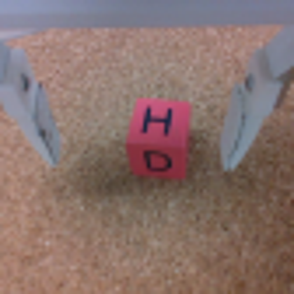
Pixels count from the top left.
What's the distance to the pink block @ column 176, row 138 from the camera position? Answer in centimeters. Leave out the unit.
20.5
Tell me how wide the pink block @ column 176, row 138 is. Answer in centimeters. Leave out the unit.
3.4
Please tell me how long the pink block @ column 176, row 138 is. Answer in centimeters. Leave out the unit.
4.7
